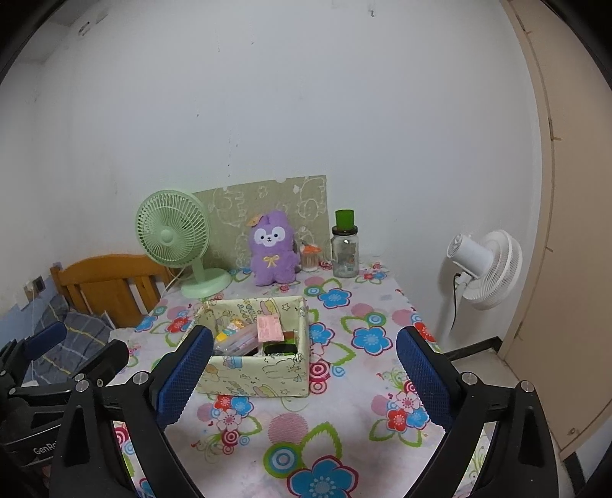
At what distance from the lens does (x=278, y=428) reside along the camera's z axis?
0.274 metres

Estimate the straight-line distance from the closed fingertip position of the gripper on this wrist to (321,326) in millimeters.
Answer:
367

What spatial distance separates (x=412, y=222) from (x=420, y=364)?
0.767 meters

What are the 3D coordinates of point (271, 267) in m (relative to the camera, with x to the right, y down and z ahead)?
(-0.092, 0.014, 0.651)

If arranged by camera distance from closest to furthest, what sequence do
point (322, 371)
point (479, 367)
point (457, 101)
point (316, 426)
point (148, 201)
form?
point (316, 426)
point (322, 371)
point (148, 201)
point (457, 101)
point (479, 367)

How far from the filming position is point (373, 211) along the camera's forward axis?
0.737 metres

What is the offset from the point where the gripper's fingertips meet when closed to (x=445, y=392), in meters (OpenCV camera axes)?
(0.048, 0.008, -0.067)

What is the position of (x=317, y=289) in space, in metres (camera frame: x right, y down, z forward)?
(0.036, 0.072, 0.620)

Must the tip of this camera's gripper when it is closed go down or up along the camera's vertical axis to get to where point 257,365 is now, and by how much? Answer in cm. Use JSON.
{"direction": "down", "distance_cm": 10.0}

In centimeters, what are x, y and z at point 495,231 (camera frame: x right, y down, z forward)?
(67.6, -10.8, 62.3)

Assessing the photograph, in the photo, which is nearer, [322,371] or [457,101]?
[322,371]

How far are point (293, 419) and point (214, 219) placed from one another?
0.646 m

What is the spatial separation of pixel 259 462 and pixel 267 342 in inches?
7.42

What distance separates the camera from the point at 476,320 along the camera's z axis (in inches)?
37.71

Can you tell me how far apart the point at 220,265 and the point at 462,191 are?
92.8cm

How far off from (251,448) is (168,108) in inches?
36.03

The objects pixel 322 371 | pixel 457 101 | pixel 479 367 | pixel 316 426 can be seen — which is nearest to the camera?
pixel 316 426

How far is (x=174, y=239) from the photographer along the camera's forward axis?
521 millimetres

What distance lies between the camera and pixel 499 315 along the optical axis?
95.9 centimetres

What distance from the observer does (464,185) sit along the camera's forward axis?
2.280 feet

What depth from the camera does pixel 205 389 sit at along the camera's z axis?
1.038 ft

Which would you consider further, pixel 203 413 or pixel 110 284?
pixel 110 284

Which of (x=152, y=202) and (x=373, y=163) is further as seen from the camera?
(x=373, y=163)

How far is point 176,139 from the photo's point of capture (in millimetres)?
615

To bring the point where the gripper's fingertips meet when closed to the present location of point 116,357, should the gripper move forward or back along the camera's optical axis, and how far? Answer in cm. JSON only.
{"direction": "back", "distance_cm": 2.7}

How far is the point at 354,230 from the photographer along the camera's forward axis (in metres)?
0.617

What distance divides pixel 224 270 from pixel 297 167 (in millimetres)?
400
